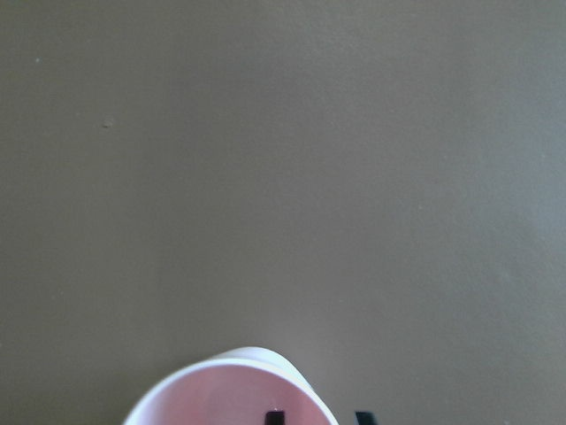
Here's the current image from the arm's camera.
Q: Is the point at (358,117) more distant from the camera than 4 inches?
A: yep
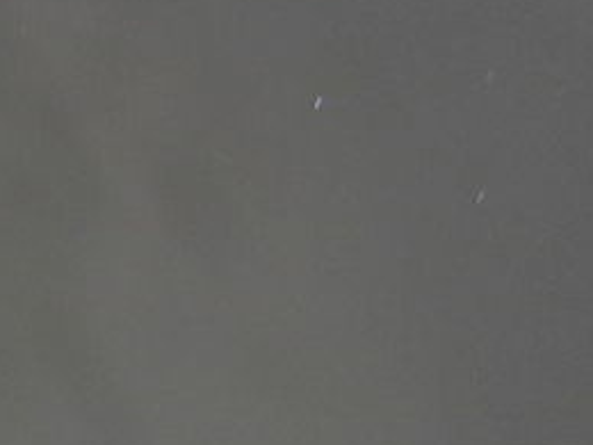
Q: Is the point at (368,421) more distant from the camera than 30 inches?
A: nope
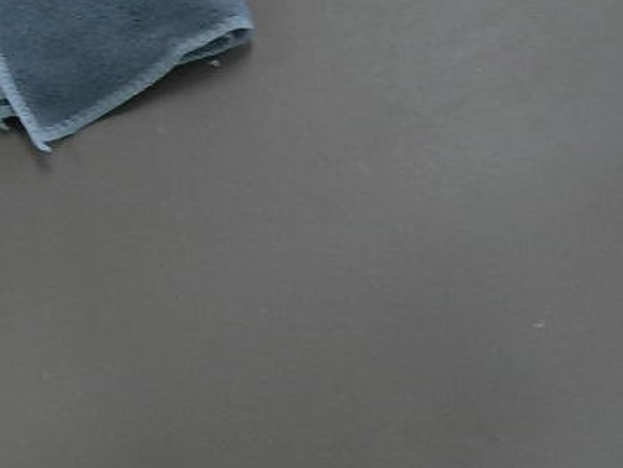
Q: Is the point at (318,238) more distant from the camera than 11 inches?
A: yep
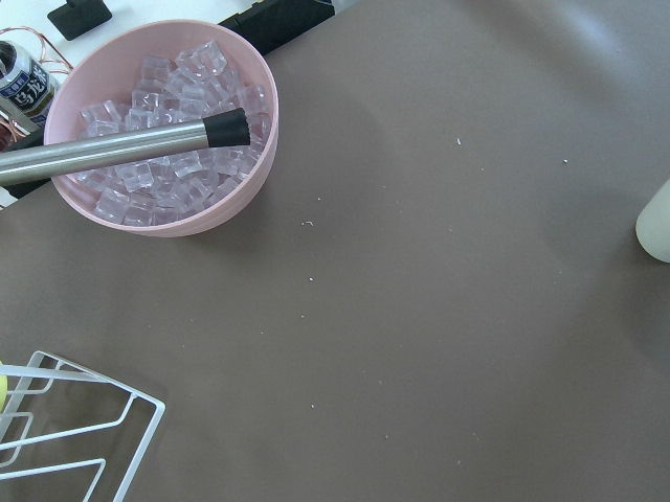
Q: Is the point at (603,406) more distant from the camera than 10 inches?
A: yep
